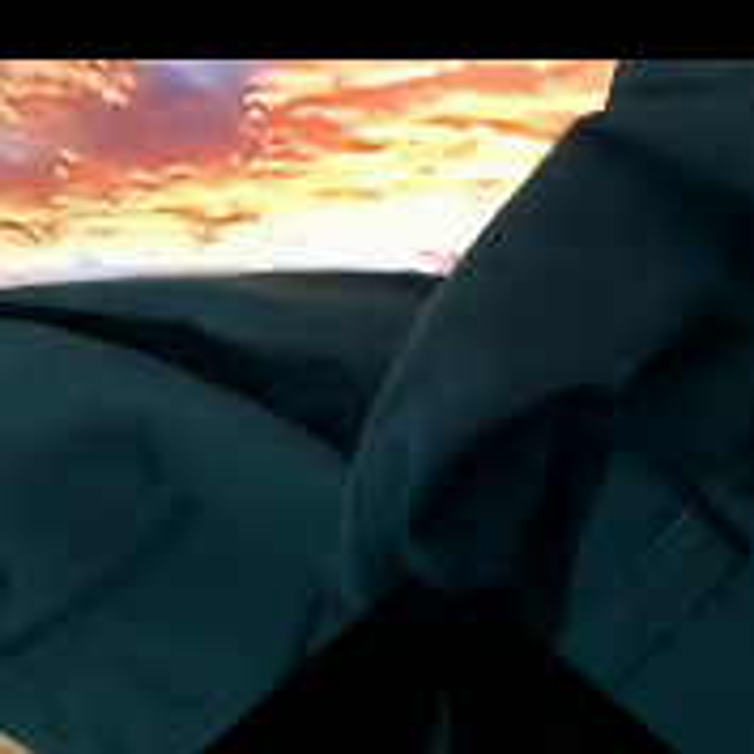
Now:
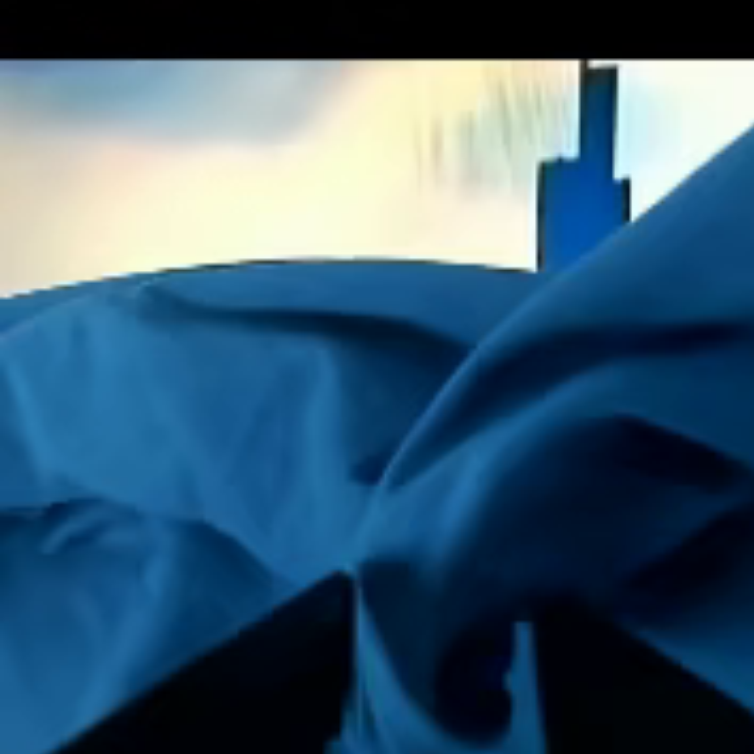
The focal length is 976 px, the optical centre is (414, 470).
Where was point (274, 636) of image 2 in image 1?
on the gripper
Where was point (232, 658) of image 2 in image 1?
on the gripper
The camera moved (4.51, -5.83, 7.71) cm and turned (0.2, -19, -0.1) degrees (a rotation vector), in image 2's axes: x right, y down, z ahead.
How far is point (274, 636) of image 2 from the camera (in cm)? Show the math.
In image 1: it moves with the camera, so can't triangulate
Depth by eye ≈ 15.6 cm
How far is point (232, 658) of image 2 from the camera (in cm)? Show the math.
In image 1: it moves with the camera, so can't triangulate
Depth by eye ≈ 14.6 cm
